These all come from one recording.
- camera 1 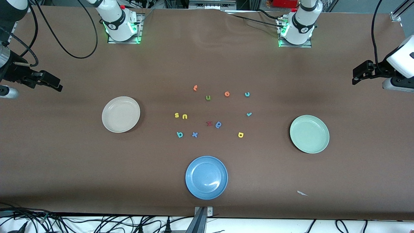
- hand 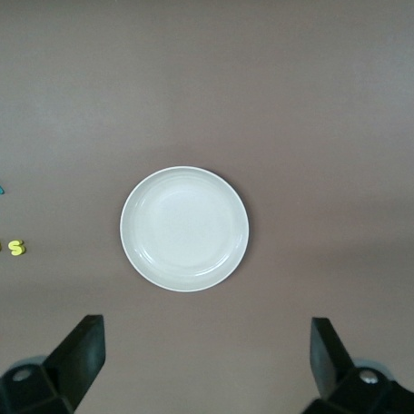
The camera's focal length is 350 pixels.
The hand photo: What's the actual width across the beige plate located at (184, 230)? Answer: 20.0 cm.
